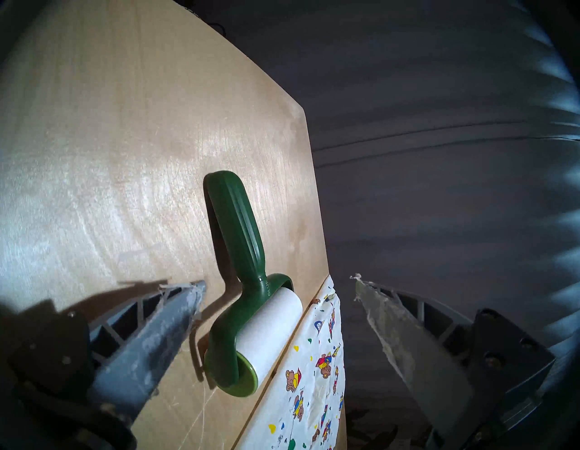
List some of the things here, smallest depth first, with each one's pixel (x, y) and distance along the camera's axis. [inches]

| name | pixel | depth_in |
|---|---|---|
| green lint roller | [245, 340] | 5.7 |
| white patterned cloth | [301, 407] | 11.8 |

